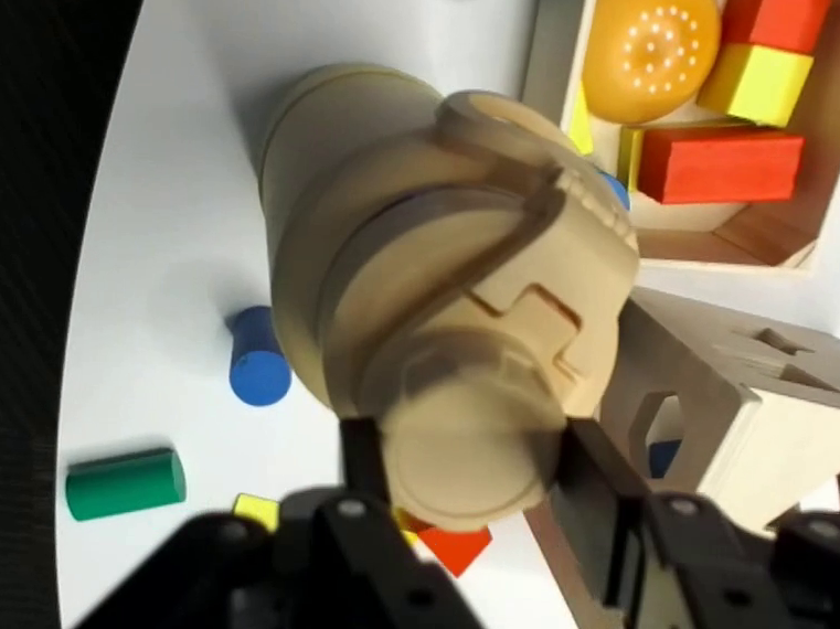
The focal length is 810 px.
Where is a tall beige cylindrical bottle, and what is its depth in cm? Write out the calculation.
Pixel: (368, 224)
Endpoints: (271, 265), (617, 346)
Span in the image = sqrt((617 - 271)**2 + (346 - 265)**2) = 355 px
Physical span ~ 9.2 cm
Distance from the camera = focal length * physical span / span in the image = 810 * 9.2 / 355 = 21.0 cm
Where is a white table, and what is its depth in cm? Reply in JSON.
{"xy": [168, 200], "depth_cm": 40.8}
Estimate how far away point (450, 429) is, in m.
0.162
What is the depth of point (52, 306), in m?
1.244
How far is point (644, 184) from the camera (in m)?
0.395
